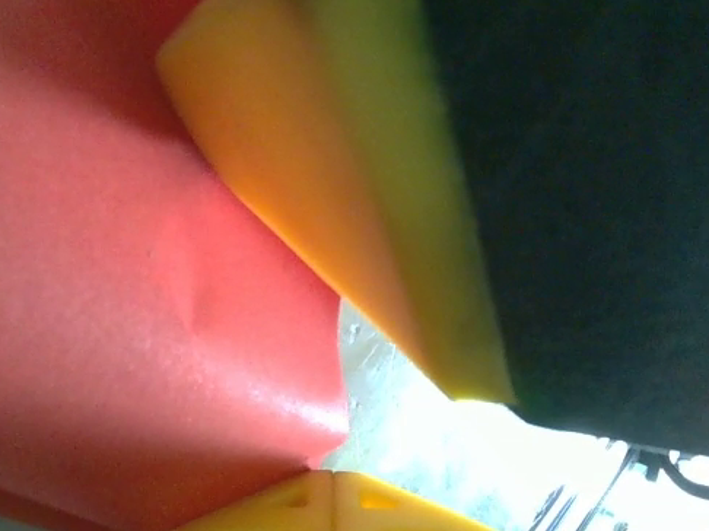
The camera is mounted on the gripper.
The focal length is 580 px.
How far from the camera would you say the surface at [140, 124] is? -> 2.2 in
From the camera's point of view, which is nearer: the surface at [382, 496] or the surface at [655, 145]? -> the surface at [655, 145]
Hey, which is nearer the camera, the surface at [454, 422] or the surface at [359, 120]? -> the surface at [359, 120]
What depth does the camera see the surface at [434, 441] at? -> 4.7 in
